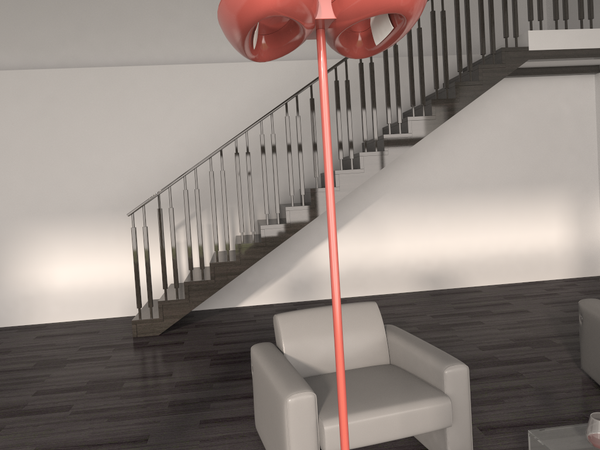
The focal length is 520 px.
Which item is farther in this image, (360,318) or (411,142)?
(411,142)

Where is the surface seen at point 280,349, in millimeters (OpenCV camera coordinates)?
(-112, 824, 2959)

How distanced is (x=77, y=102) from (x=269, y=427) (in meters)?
4.91

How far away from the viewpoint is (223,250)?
21.0 ft

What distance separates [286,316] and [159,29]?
5520mm

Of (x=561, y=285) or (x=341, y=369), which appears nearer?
(x=341, y=369)

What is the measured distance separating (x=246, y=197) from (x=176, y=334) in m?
1.88

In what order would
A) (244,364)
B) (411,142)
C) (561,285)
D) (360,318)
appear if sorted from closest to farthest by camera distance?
1. (360,318)
2. (244,364)
3. (411,142)
4. (561,285)

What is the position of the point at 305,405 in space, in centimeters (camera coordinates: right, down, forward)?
(2, 89, 230)

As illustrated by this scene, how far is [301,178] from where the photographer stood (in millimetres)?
5485

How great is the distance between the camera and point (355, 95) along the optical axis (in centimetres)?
653

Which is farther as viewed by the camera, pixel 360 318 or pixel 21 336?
pixel 21 336

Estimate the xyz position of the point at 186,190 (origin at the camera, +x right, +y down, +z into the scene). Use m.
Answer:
(-1.17, -0.15, 5.35)

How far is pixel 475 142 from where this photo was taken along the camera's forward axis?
6722 mm

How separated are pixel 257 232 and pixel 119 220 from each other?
1666mm

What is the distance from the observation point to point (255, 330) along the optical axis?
5307mm

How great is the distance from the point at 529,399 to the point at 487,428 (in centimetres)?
52

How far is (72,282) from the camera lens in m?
6.20

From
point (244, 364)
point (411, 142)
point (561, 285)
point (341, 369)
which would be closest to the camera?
point (341, 369)

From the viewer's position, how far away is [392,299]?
20.7ft

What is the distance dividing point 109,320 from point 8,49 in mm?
3927

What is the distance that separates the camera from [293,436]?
2.29m

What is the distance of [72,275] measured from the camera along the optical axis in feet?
20.3
